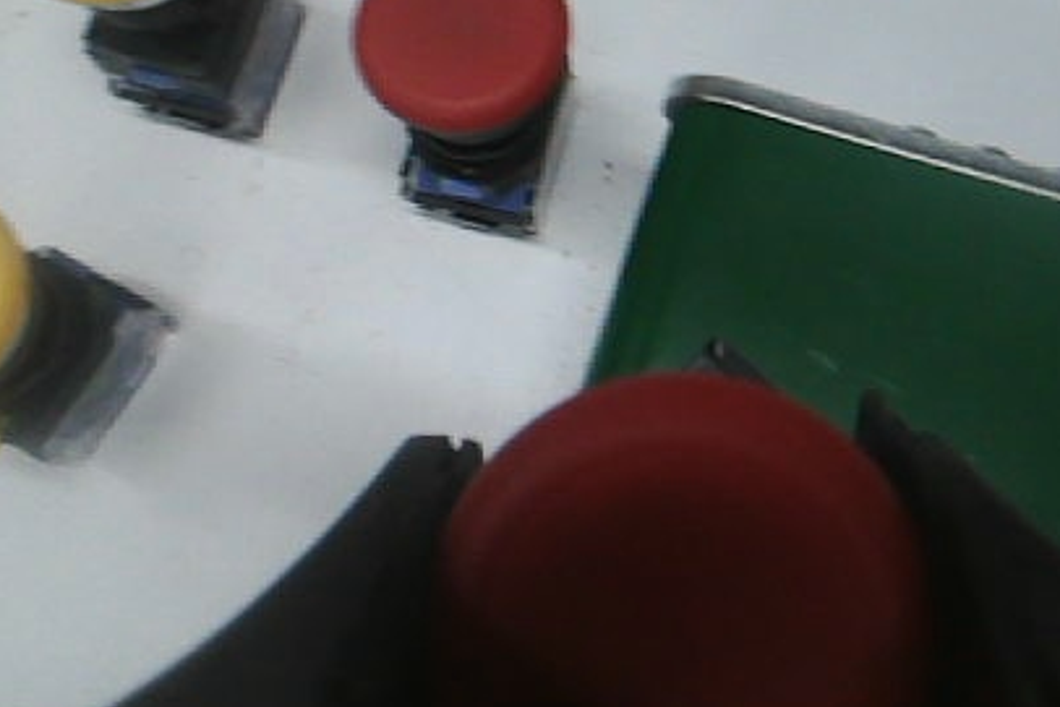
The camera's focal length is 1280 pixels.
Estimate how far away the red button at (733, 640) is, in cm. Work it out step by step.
True size: about 3.8 cm
Opposite edges: (434, 640), (933, 640)
Apparent size = 933 - 434 = 499 px
Depth = focal length * true size / apparent size = 1280 * 3.8 / 499 = 9.7 cm
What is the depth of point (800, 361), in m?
0.214
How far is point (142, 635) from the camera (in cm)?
26.5
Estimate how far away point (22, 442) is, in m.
0.247
